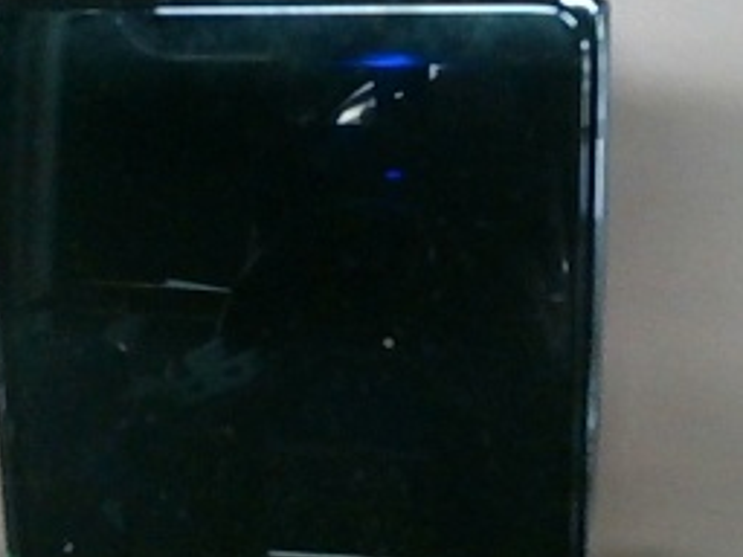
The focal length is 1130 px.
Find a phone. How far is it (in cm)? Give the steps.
Pixel: (291, 221)
Endpoints: (1, 449), (590, 449)
Size in pixels = 590 − 1 = 589 px
True size ≈ 7.0 cm
Depth = focal length × true size / size in pixels = 1130 × 7.0 / 589 = 13.4 cm
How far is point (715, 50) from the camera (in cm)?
15.9
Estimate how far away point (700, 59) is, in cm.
15.9
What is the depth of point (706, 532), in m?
0.170
